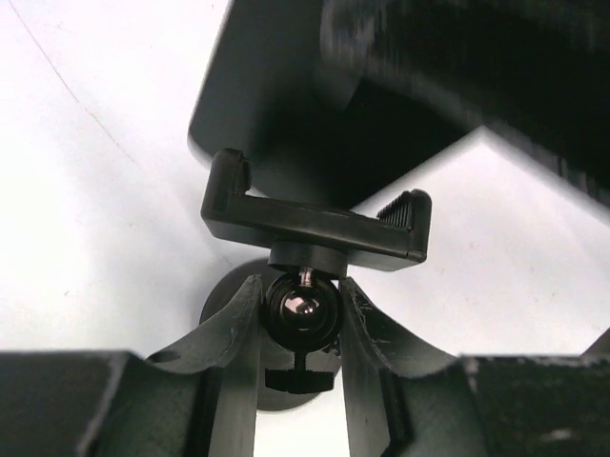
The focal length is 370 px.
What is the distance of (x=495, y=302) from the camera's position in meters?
0.332

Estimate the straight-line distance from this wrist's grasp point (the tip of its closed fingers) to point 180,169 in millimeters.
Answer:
203

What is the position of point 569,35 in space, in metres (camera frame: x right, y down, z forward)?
(0.046, -0.034, 0.065)

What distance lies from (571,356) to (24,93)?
0.518m

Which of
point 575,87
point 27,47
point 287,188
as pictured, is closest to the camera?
point 575,87

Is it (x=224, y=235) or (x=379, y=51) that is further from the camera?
(x=224, y=235)

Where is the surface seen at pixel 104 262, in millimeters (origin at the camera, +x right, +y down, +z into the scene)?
(-153, 23, 278)

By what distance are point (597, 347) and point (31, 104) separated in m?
0.533

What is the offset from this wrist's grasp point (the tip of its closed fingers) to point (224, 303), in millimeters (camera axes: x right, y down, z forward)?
(-61, 36, 128)

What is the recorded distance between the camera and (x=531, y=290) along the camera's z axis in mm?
343

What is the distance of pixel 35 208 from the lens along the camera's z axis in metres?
0.279

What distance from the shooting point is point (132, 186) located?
29.8 centimetres

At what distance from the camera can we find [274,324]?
9.3 cm

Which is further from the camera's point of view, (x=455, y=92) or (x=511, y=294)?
(x=511, y=294)

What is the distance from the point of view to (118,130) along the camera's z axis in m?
0.308

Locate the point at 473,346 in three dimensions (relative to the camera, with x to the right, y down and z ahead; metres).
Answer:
(0.141, 0.098, 0.317)

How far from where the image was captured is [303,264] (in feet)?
0.390

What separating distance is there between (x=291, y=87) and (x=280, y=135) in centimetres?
2.1

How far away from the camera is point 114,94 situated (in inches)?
12.43

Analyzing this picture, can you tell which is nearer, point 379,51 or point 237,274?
point 379,51

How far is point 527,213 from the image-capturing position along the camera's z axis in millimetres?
366

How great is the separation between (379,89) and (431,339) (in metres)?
0.266

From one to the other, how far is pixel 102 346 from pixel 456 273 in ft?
0.954

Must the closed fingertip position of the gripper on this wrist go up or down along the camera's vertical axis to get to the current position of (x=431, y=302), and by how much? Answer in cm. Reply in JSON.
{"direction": "down", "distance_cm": 4.3}

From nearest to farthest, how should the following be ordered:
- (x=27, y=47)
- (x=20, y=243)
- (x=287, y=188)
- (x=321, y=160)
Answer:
(x=321, y=160) < (x=287, y=188) < (x=20, y=243) < (x=27, y=47)

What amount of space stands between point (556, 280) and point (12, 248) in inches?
18.11

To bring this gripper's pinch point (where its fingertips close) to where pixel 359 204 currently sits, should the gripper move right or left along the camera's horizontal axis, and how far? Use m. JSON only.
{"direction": "right", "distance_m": 0.020}
